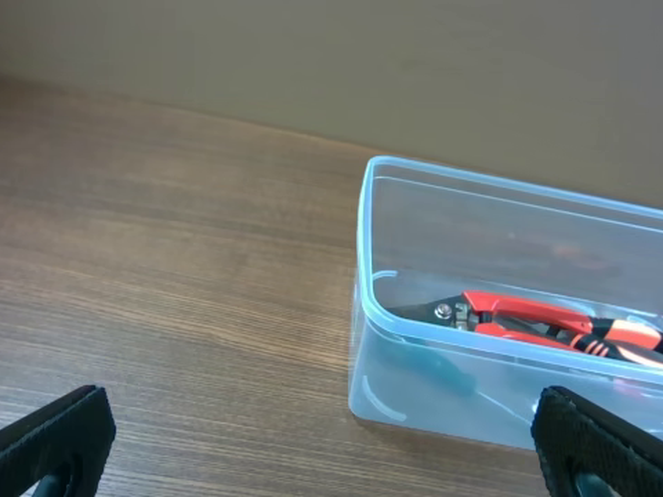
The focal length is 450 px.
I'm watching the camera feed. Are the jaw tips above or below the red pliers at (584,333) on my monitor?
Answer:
below
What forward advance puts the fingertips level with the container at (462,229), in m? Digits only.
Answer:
0.277
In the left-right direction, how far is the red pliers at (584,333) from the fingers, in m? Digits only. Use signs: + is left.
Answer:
-0.202
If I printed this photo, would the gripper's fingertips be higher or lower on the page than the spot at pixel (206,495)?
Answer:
higher
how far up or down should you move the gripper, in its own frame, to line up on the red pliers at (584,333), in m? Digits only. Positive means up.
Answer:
-0.141
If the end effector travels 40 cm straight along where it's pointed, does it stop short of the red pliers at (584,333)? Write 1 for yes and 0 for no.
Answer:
0
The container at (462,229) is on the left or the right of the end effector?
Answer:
right
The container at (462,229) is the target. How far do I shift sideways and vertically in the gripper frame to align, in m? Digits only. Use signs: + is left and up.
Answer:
(-0.113, -0.080)
